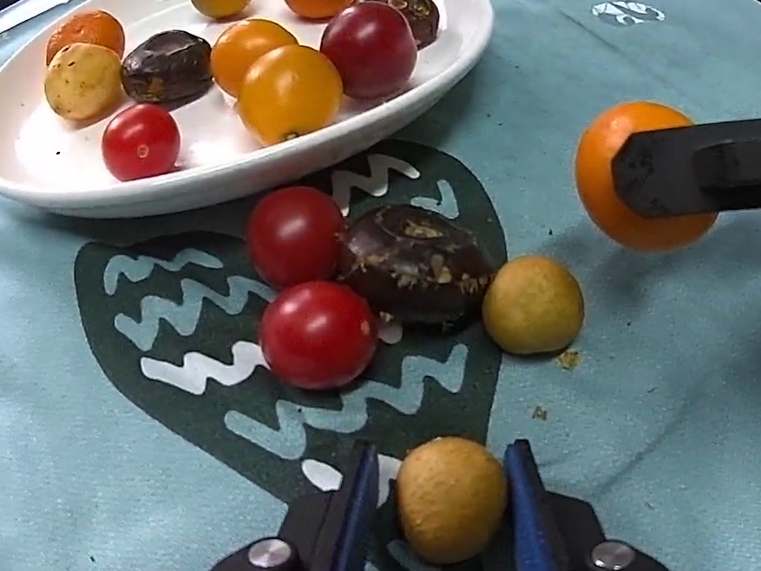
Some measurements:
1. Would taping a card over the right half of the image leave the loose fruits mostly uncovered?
No.
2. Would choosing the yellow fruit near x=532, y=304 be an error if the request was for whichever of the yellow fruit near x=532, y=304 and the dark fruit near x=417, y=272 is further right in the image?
No.
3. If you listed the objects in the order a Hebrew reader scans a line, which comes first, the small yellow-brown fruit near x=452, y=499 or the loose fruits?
The loose fruits.
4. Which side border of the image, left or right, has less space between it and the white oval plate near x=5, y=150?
Left.
